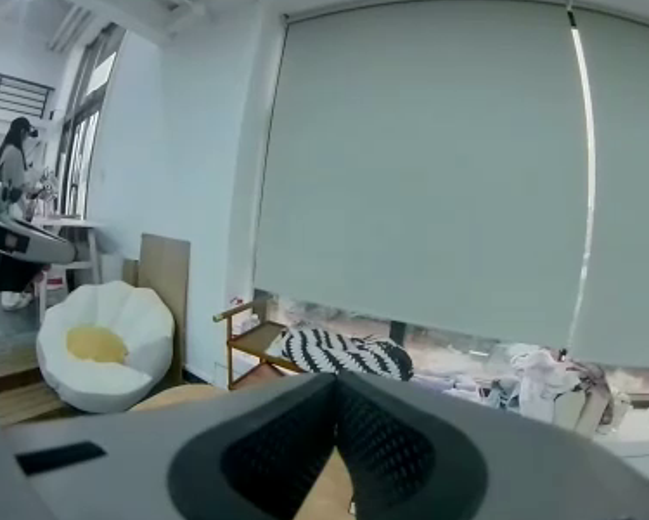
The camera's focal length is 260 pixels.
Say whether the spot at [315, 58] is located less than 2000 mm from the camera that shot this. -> yes
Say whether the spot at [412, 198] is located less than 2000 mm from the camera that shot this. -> yes
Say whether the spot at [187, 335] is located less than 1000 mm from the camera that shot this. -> no
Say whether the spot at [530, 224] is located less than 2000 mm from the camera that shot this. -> yes
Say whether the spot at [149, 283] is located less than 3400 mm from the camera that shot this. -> yes
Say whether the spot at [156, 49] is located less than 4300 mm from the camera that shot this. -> yes
